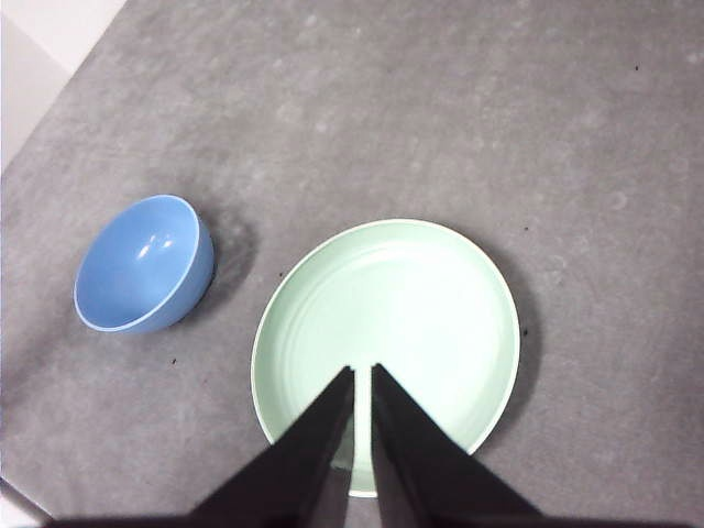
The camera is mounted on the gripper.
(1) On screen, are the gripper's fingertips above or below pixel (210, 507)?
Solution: Above
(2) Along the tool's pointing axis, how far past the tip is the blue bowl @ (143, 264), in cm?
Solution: Around 36.0 centimeters
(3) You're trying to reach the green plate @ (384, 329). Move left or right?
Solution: Right
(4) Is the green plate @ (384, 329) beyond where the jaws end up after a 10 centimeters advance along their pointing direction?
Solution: Yes
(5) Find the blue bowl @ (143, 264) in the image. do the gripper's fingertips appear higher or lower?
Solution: Lower
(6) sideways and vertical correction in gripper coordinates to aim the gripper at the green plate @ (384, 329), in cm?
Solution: 1.7 centimeters to the right, 11.0 centimeters down
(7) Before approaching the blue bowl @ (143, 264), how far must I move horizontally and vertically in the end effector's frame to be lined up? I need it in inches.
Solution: 8.6 inches to the left, 4.3 inches down
